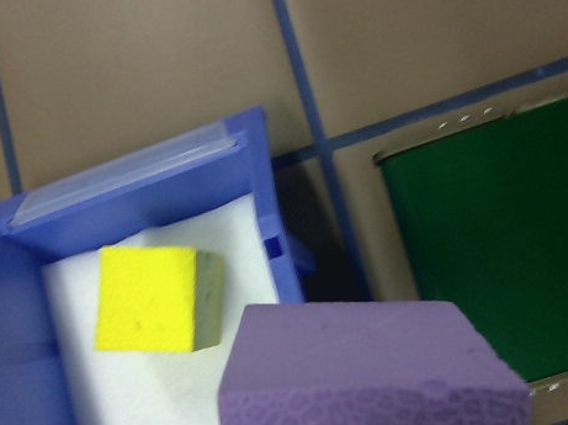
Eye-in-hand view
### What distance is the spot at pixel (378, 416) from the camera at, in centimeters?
11.0

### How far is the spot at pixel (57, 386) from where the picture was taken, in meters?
0.388

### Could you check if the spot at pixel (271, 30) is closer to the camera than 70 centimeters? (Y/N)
Y

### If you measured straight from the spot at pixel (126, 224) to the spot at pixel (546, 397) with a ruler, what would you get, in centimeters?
31.1

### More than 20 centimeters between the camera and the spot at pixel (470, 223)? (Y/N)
Y

